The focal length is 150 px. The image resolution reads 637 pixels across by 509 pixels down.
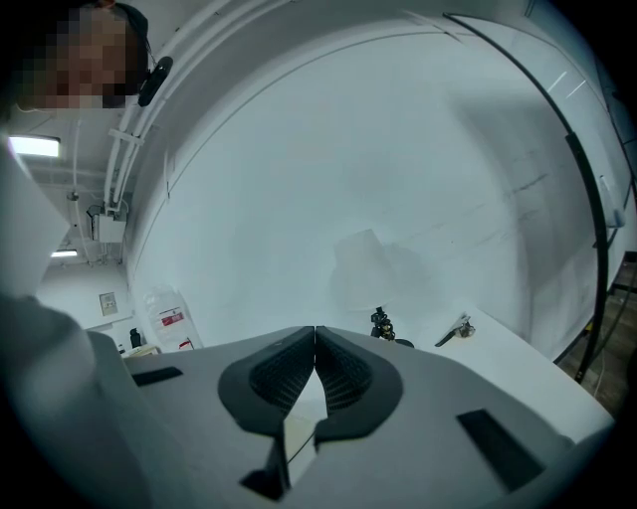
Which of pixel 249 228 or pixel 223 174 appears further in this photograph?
pixel 223 174

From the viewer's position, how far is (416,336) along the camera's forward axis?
1.388ft

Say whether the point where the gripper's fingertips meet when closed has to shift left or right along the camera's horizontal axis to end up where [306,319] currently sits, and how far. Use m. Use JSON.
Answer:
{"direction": "left", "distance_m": 0.038}

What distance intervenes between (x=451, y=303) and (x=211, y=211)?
118.4 cm

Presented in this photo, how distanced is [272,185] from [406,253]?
1.898ft

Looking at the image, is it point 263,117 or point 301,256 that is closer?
point 301,256

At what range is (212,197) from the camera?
744 millimetres

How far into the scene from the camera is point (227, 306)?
72.1 centimetres

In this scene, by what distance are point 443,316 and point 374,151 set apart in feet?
2.023

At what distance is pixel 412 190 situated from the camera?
423 millimetres

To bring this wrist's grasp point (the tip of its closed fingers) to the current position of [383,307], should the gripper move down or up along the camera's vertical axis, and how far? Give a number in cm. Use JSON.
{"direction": "down", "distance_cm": 13.7}

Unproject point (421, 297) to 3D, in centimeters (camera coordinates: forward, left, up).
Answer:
(42.3, -34.0, -15.3)

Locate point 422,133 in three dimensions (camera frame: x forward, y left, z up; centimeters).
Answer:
(39.2, -37.8, 42.3)

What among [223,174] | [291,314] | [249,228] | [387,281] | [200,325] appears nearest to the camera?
[387,281]

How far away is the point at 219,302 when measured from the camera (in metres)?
0.746

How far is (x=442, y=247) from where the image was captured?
1.306 feet

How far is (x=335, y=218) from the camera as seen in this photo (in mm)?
512

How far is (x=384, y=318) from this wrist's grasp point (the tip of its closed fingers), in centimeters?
34.6

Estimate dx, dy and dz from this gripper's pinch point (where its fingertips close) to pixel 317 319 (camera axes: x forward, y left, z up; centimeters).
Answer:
(43.8, -0.5, -21.0)

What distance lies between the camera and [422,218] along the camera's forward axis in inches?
16.43

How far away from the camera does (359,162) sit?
1.562 ft

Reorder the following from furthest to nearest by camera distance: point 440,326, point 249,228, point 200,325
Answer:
1. point 200,325
2. point 249,228
3. point 440,326

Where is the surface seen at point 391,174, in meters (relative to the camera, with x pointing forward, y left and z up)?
(0.443, -0.249, 0.257)

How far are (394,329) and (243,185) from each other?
34.77 inches

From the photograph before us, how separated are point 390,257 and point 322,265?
0.231m

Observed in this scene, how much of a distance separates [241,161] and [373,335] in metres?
0.937

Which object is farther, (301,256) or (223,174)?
(223,174)
